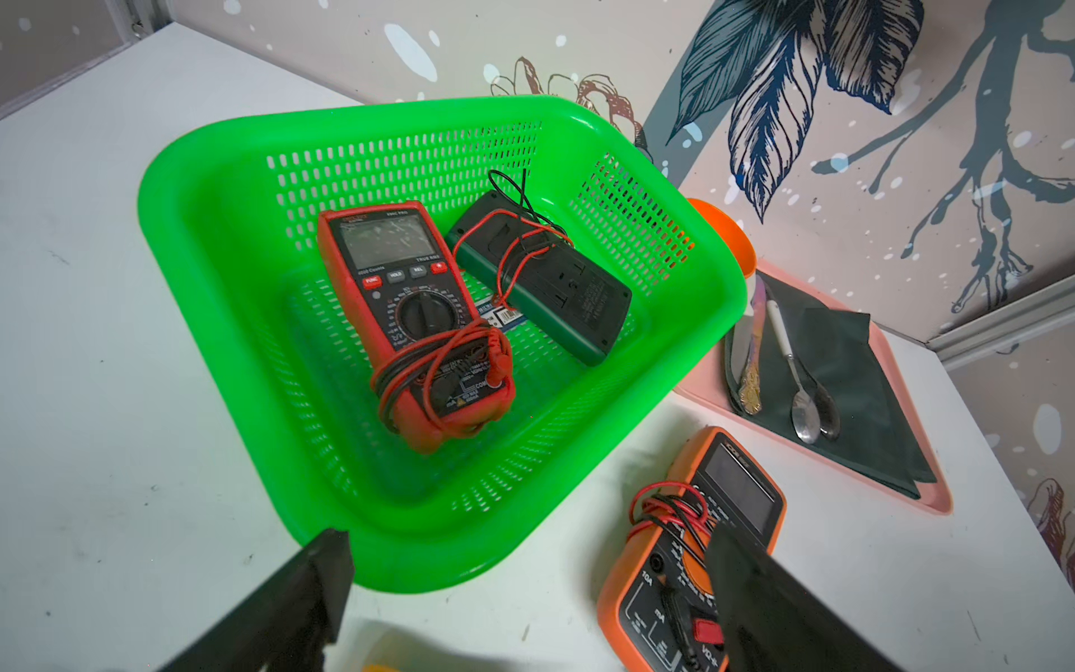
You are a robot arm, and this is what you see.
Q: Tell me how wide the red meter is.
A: Width-wise, the red meter comes in at 2.9 inches.
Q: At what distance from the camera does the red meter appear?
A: From the viewpoint of this photo, the red meter is 9.6 inches away.
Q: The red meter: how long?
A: Tip to tip, the red meter measures about 6.7 inches.
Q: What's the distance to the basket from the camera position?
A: The camera sees the basket at a depth of 6.9 inches.
